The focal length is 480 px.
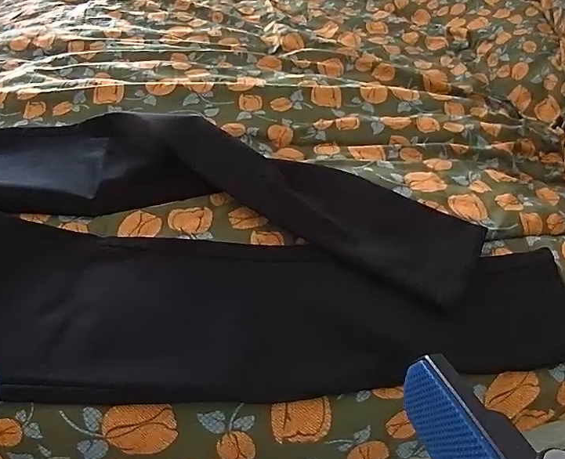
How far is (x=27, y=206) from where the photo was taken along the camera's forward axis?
1.506ft

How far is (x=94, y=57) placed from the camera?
768 mm

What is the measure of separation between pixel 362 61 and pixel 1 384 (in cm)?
72.7

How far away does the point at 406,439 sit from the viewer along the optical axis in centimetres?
36.0

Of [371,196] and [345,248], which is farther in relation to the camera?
[371,196]

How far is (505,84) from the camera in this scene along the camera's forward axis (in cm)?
78.3

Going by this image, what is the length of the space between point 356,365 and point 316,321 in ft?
0.168

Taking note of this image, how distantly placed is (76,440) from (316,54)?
0.724 metres

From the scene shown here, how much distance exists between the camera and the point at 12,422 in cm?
30.2

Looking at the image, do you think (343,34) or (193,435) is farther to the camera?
(343,34)

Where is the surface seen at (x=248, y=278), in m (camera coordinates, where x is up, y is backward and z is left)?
(-0.044, -0.427, 0.030)

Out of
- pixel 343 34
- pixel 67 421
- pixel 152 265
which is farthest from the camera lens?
pixel 343 34

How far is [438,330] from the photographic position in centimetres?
39.5

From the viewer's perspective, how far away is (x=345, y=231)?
1.581 ft

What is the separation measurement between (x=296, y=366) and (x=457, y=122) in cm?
46.6

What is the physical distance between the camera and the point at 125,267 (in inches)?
16.57

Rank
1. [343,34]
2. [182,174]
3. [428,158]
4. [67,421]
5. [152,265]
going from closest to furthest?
[67,421]
[152,265]
[182,174]
[428,158]
[343,34]

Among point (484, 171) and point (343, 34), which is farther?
point (343, 34)

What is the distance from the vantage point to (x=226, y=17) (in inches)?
38.22

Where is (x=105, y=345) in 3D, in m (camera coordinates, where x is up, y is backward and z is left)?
(-0.093, -0.353, 0.137)

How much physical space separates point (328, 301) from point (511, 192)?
302 millimetres

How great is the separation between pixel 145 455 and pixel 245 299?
0.155 m

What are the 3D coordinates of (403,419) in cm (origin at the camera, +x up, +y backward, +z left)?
(-15.1, -36.0, -10.2)
